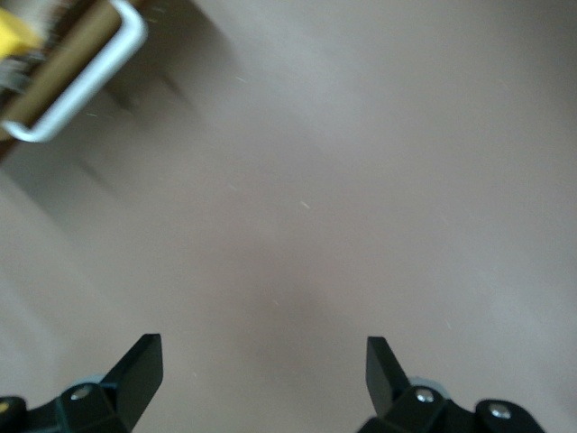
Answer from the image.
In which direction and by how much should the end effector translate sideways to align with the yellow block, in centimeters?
left 23.3

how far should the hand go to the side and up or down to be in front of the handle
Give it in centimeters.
left 13.5; up 20.5

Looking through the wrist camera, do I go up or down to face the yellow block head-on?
up

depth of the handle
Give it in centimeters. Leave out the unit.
31.6

